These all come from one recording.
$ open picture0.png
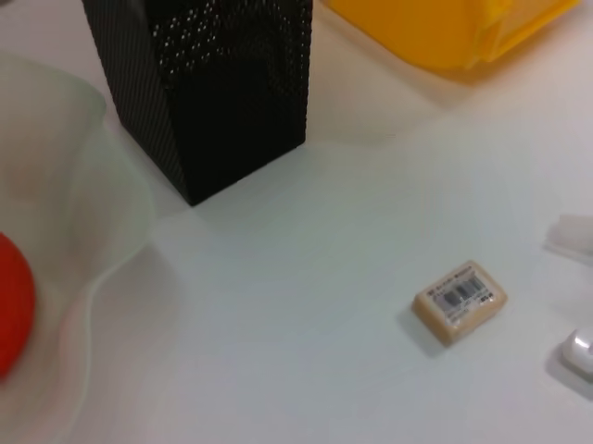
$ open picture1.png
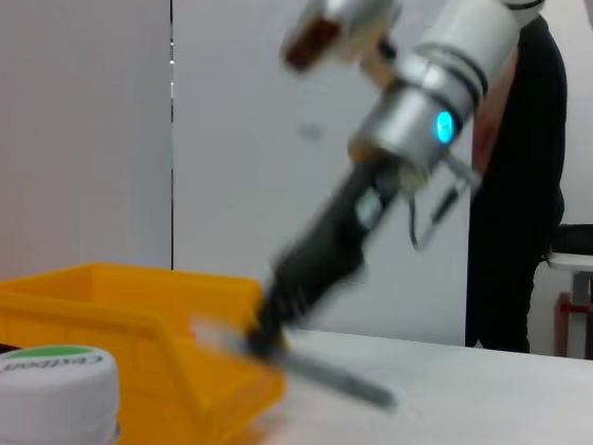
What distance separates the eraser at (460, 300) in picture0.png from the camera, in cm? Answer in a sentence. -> It's about 23.9 cm away.
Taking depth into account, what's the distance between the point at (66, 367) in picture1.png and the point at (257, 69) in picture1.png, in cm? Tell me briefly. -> Somewhere around 74.8 cm.
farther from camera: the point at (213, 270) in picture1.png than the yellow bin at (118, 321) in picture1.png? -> yes
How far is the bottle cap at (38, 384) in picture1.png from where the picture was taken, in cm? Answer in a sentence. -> That's 14.3 cm.
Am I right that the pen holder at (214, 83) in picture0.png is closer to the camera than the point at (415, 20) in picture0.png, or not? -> yes
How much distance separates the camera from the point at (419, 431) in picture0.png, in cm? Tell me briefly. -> Roughly 22.1 cm.
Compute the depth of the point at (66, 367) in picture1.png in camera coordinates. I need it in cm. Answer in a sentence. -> The point at (66, 367) in picture1.png sits about 15.3 cm away.
